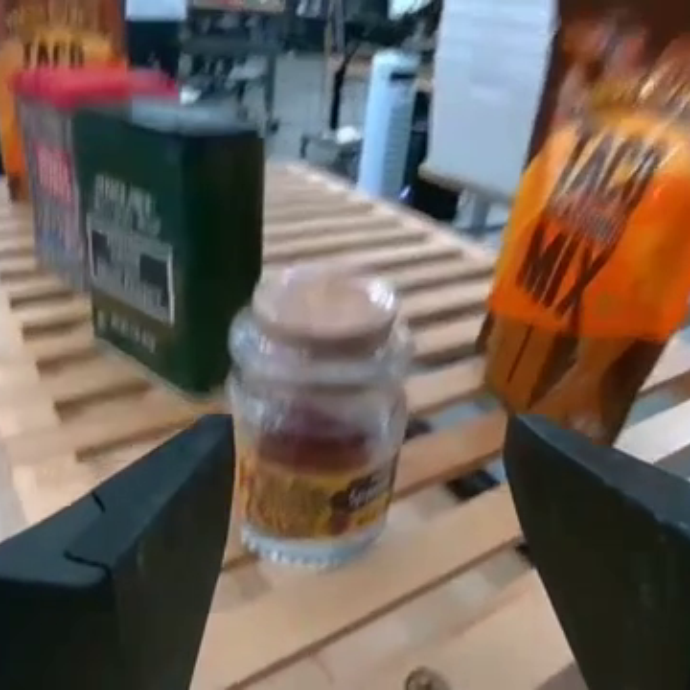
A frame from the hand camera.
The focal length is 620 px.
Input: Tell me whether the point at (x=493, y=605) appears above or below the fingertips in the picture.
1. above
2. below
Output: 2.
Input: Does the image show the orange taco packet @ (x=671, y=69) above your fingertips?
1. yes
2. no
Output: 1.
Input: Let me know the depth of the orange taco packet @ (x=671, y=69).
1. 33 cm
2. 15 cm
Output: 2.
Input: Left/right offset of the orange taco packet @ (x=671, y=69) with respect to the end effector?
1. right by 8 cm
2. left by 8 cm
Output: 1.
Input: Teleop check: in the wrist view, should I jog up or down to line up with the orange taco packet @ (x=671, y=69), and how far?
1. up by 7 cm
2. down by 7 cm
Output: 1.
